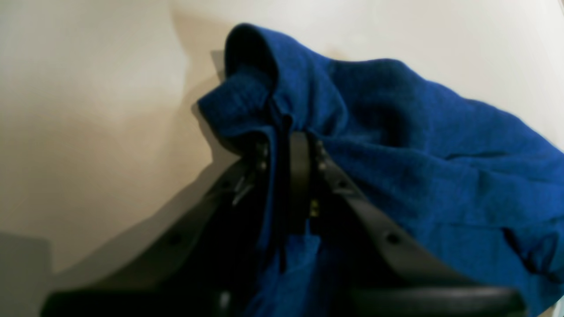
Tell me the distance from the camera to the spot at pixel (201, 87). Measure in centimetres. 12.6
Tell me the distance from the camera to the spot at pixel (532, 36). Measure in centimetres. 23.5
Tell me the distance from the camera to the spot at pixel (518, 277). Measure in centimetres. 15.9
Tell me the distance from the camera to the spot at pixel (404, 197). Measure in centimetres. 12.7
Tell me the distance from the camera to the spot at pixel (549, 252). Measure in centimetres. 15.8
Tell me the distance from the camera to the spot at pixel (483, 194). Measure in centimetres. 15.0
